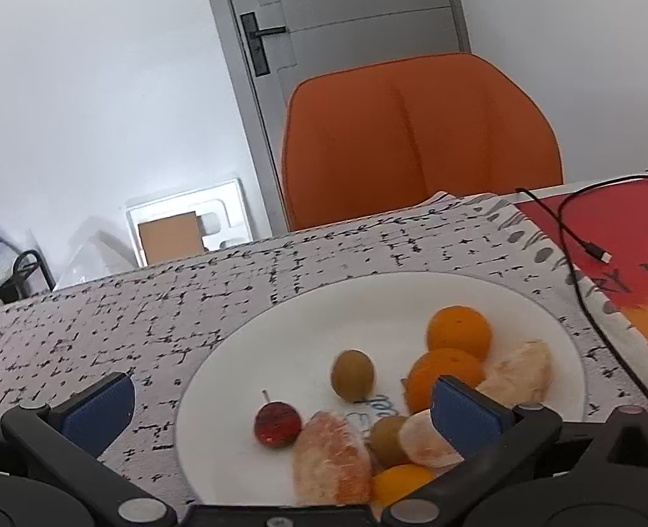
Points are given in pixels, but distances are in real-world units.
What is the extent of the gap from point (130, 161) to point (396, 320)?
1.620 meters

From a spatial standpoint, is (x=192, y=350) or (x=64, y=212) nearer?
(x=192, y=350)

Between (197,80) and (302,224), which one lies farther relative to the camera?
(197,80)

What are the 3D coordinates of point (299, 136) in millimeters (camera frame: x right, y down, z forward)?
(-35, -194, 690)

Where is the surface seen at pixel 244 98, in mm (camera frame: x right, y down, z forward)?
(-277, -593, 1578)

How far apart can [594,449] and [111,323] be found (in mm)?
424

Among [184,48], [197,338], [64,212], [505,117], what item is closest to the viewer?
[197,338]

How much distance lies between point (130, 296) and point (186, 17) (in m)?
1.372

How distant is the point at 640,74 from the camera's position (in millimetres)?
723

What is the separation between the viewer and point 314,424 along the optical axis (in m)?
0.225

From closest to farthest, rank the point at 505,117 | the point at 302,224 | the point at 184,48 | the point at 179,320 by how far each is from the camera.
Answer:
the point at 179,320 < the point at 302,224 < the point at 505,117 < the point at 184,48

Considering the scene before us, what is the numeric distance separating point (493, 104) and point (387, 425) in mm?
682

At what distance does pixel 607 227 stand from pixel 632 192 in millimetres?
110

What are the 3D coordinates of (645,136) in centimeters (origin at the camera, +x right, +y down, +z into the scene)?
(68.1, -26.3, 77.7)

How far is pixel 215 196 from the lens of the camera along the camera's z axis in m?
1.703

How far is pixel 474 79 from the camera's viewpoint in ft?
2.420

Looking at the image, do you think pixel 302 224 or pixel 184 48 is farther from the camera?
pixel 184 48

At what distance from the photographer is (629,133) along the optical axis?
0.827m

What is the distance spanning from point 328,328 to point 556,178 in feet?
1.949

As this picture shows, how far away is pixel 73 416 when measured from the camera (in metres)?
0.088

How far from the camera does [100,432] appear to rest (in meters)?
0.098

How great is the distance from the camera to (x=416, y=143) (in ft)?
2.512

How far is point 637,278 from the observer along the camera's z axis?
30.9cm
